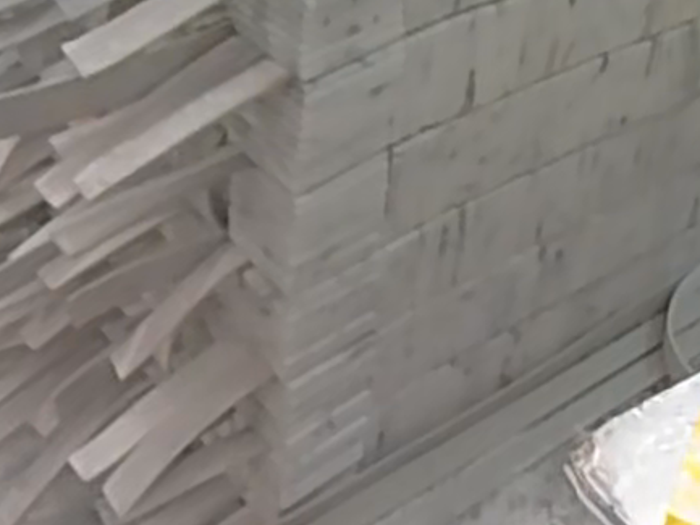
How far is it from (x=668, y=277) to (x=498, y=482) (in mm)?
370

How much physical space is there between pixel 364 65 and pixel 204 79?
0.129 m

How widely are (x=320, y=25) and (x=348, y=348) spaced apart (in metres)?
0.362

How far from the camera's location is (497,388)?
131.3 cm

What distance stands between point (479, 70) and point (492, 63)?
0.014m

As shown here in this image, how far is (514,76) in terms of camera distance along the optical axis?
1055 mm

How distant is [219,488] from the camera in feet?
4.179

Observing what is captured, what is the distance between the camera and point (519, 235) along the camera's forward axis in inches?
47.13

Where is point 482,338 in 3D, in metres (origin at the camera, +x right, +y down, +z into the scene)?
(0.146, 0.084, 1.258)

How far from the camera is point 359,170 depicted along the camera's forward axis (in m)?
1.005

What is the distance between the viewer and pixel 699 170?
132.3 cm

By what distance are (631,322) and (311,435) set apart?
467 millimetres

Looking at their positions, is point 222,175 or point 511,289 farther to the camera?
point 511,289

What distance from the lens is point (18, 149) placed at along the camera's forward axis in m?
1.165

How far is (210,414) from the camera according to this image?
1134 millimetres

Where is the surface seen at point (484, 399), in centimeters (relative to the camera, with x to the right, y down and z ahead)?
(15.4, 15.7, 131.0)

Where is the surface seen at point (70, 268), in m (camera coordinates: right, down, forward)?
(-0.255, 0.005, 1.114)

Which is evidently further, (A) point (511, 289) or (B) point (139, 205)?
(A) point (511, 289)

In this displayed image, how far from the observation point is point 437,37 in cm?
97.8

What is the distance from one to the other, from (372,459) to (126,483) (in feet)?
0.886
